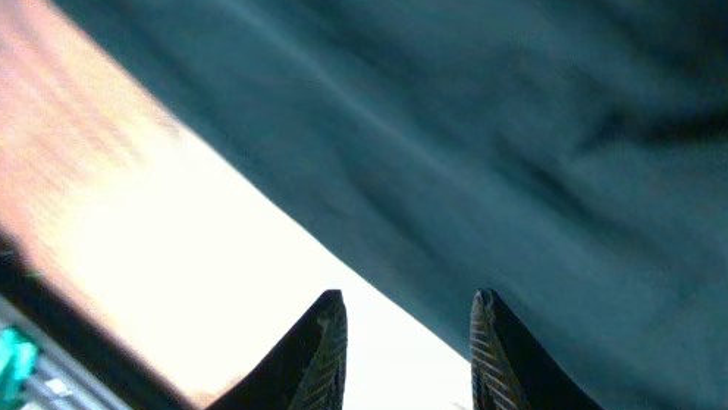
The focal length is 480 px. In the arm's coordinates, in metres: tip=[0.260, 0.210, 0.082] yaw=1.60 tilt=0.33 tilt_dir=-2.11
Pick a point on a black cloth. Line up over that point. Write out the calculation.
Black cloth: at (529, 81)
Where the gripper would land: (479, 183)
Gap right in the image ≈ 0.016 m
Gap up in the image ≈ 0.040 m
Image right, in the arm's axes = (cos(yaw), sin(yaw)) = (cos(1.60), sin(1.60)) = (-0.029, 1.000)
Image up, in the arm's axes = (-sin(yaw), cos(yaw)) = (-1.000, -0.029)
Move = gap right * image right + gap up * image up = 0.016 * (-0.029, 1.000) + 0.040 * (-1.000, -0.029) = (-0.040, 0.015) m
Goal = tip + move = (0.260, 0.210) + (-0.040, 0.015) = (0.220, 0.225) m
Length of the move = sqrt((-0.040)^2 + 0.015^2) = 0.043 m
Lined up before the move (within 0.02 m)? 0.043 >= 0.02, so no
